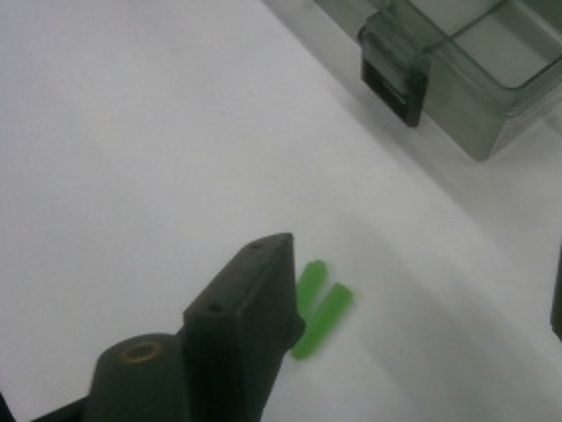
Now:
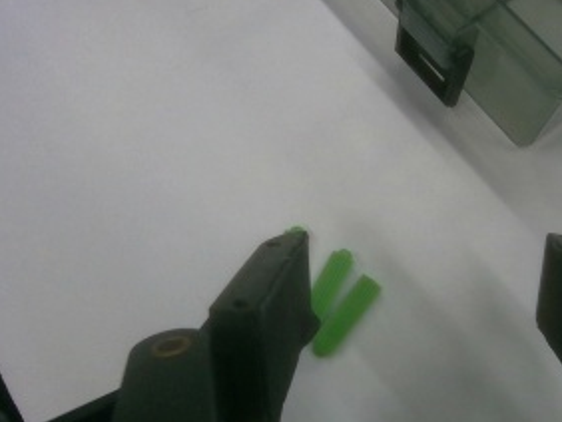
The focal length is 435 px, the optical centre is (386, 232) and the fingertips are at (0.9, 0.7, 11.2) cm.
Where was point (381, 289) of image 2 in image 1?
[355, 295]
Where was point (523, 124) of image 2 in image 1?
[478, 141]
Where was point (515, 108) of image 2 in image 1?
[468, 126]
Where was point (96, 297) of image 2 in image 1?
[82, 303]
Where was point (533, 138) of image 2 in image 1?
[487, 153]
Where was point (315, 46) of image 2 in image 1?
[289, 77]
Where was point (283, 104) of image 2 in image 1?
[261, 129]
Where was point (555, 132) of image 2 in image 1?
[509, 147]
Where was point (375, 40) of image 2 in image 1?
[343, 71]
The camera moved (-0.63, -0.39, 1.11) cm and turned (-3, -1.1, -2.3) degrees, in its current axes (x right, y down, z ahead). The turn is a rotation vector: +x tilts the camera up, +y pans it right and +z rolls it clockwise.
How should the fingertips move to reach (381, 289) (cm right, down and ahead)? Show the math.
Same point in image 1: (355, 295)
Lens distortion: small
With the camera's turn undone = (355, 295) rotated by (3, 1.1, 2.3) degrees = (362, 271)
Shift in x = 362 - 381 = -19 px
Pixels from centre = 362 - 386 = -24 px
Depth = (focal length * move right - pixels from centre * move ahead) / shift = (435 * (-0.63) - (-24) * 1.11) / (-19) = (-274.05 - (-26.64)) / (-19) = -247.41 / (-19) = 13.0 cm
Right of the camera = (x - centre x) * depth / focal length = (381 - 386) * 13.0 / 435 = -0.1 cm
Down from the camera = (y - centre y) * depth / focal length = (289 - 232) * 13.0 / 435 = 1.7 cm
Offset = (right, down, depth) - fingertips = (-0.1, 1.7, 13.0) - (0.9, 0.7, 11.2) = (-1.0, 1.0, 1.8) cm
Between the fingers? maybe
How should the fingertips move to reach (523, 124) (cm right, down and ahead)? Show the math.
Same point in image 1: (478, 141)
Lens distortion: small
With the camera's turn undone = (478, 141) rotated by (3, 1.1, 2.3) degrees = (492, 121)
Shift in x = 492 - 523 = -31 px
Pixels from centre = 492 - 386 = 106 px
Depth = (focal length * move right - pixels from centre * move ahead) / shift = (435 * (-0.63) - 106 * 1.11) / (-31) = (-274.05 - 117.66) / (-31) = -391.71 / (-31) = 12.6 cm
Right of the camera = (x - centre x) * depth / focal length = (523 - 386) * 12.6 / 435 = 4.0 cm
Down from the camera = (y - centre y) * depth / focal length = (124 - 232) * 12.6 / 435 = -3.1 cm
Offset = (right, down, depth) - fingertips = (4.0, -3.1, 12.6) - (0.9, 0.7, 11.2) = (3.1, -3.8, 1.4) cm
Between the fingers? no
